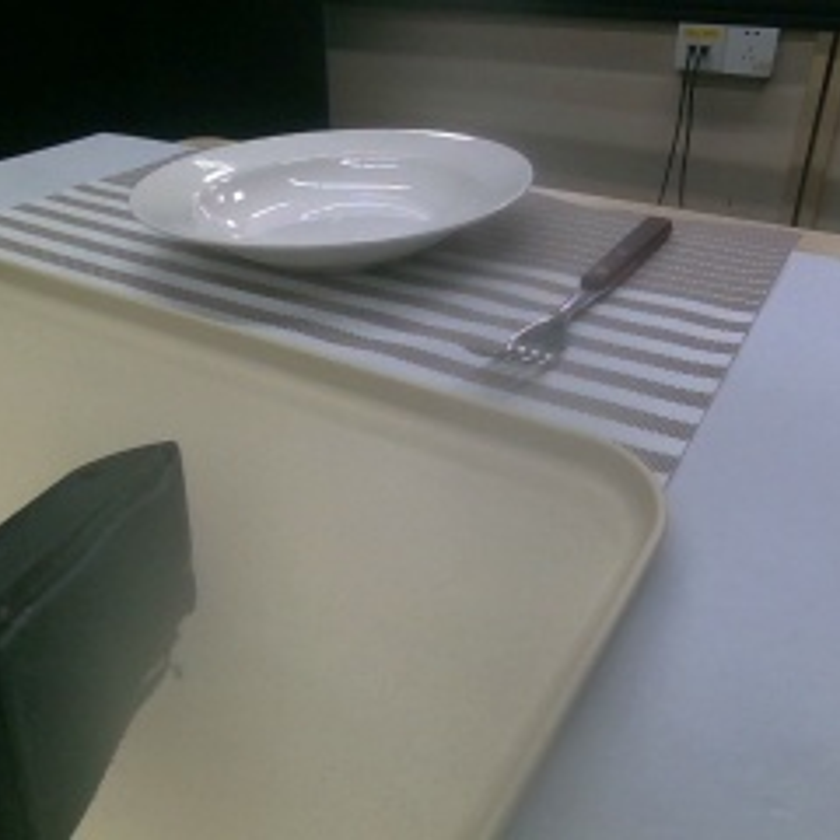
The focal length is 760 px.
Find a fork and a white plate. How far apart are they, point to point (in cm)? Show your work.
Fork: pixel (533, 344), depth ≈ 31.8 cm
White plate: pixel (323, 201), depth ≈ 45.7 cm
Gap in the image plane ≈ 15.3 cm
Depth gap = 45.7 - 31.8 = 13.9 cm
Total distance = √(gap in the image plane² + depth gap²) = √(15.3² + 13.9²) = 20.7 cm
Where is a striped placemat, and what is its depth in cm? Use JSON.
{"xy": [397, 316], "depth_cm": 34.3}
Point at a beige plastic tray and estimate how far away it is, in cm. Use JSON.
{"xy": [428, 533], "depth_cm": 21.5}
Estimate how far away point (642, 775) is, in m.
0.157
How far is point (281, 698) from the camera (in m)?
0.170
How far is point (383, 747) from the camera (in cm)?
15.9
